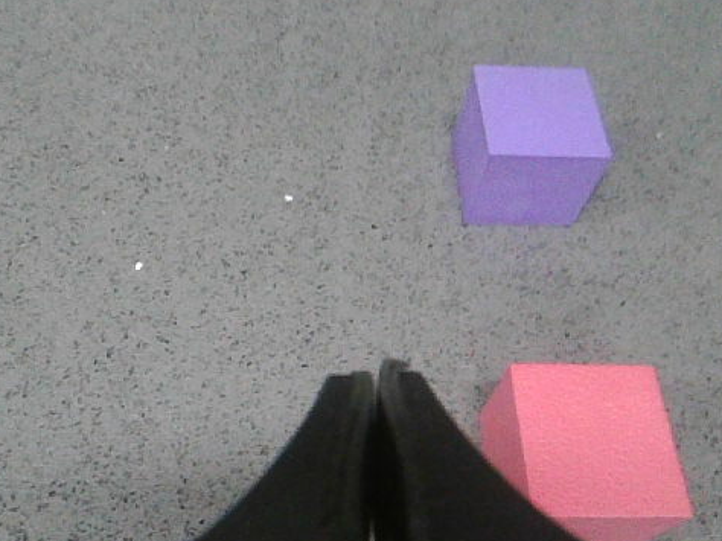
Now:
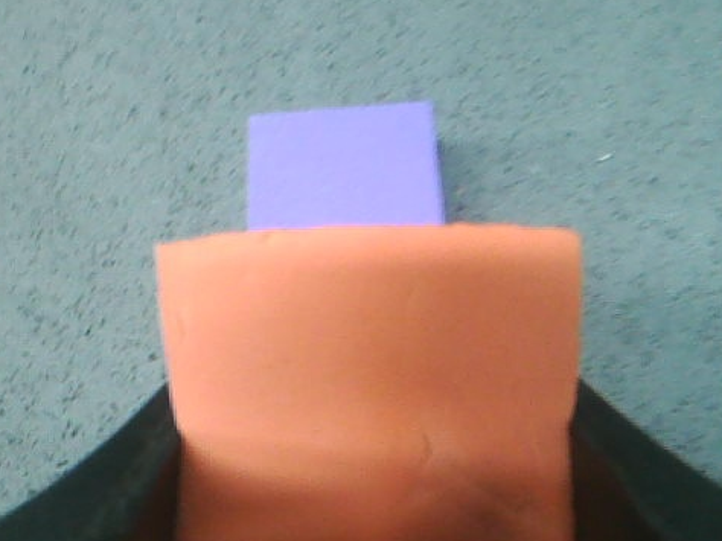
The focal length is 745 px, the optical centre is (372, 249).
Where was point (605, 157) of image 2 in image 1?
[660, 133]
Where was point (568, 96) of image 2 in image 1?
[632, 95]
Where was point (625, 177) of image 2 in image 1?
[673, 145]
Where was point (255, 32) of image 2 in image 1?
[414, 34]
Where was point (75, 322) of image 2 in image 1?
[315, 200]
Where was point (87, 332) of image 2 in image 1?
[325, 207]
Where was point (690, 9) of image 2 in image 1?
[701, 54]
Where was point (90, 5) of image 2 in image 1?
[290, 3]
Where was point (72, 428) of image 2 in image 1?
[326, 264]
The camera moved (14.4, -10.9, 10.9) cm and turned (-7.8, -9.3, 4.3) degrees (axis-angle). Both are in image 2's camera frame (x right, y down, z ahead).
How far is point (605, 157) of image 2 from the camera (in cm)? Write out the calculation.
Same point in image 1: (660, 133)
Lens distortion: small
Corrected for the turn = (660, 133) rotated by (7.8, 9.3, -4.3) degrees = (808, -17)
Disparity in x = 808 - 605 = 203 px
Pixels from centre = 808 - 372 = 436 px
Depth = (focal length * move right - pixels from centre * move ahead) / disparity = (745 * 14.4 - 436 * 10.9) / 203 = (10728 - 4752.4) / 203 = 5975.6 / 203 = 29.4 cm
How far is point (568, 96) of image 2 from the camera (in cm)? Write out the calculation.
Same point in image 1: (632, 95)
Lens distortion: small
Corrected for the turn = (632, 95) rotated by (7.8, 9.3, -4.3) degrees = (774, -58)
Disparity in x = 774 - 568 = 206 px
Pixels from centre = 774 - 372 = 402 px
Depth = (focal length * move right - pixels from centre * move ahead) / disparity = (745 * 14.4 - 402 * 10.9) / 206 = (10728 - 4381.8) / 206 = 6346.2 / 206 = 30.8 cm
